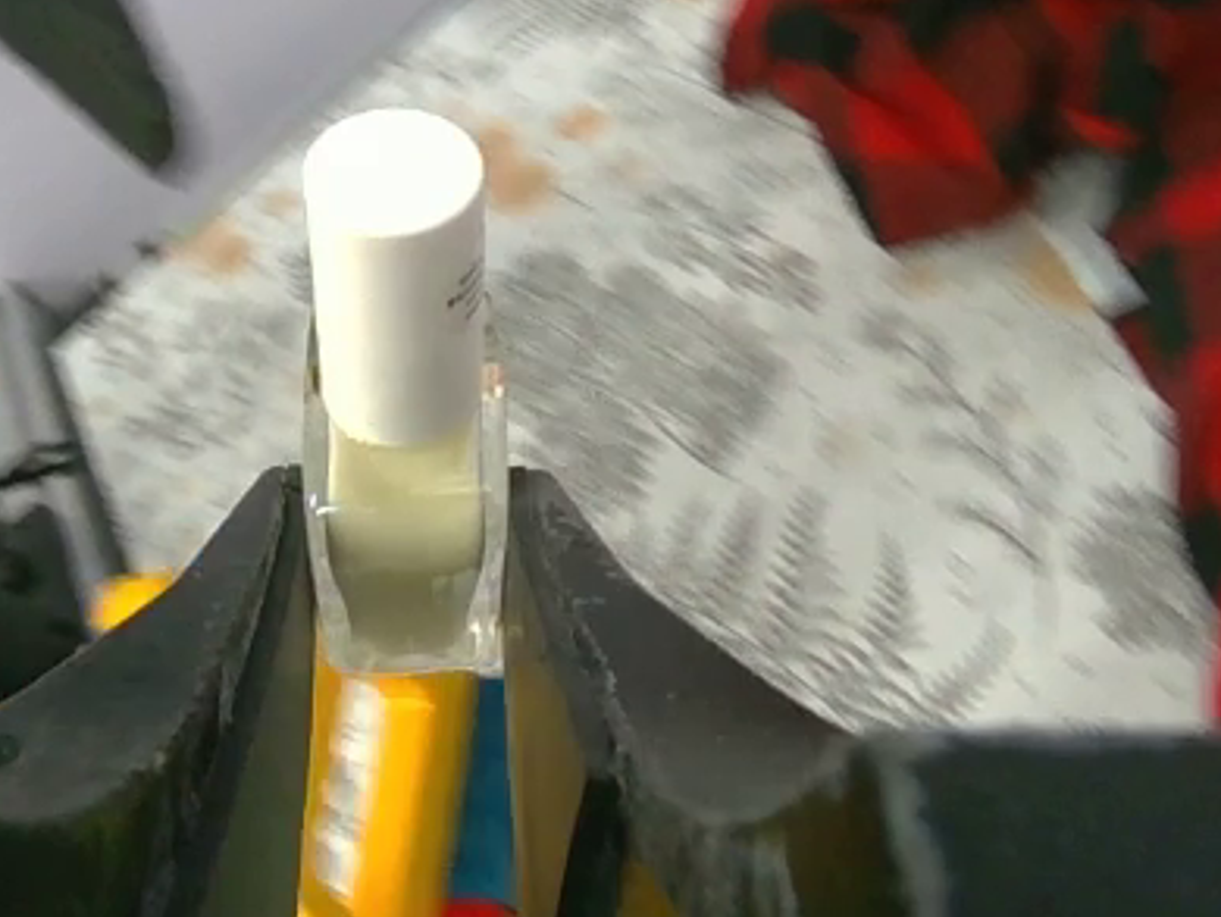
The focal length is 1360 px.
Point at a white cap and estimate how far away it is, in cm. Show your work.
Position in the image: (389, 167)
Edges: (311, 278), (480, 278)
Size in the image = 480 - 311 = 169 px
True size ≈ 1.5 cm
Depth = focal length · true size / size in the image = 1360 · 1.5 / 169 = 12.1 cm
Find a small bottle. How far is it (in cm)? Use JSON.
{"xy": [399, 377], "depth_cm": 12.4}
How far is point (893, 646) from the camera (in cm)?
37.8
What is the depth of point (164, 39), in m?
0.764
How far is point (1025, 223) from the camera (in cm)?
43.7
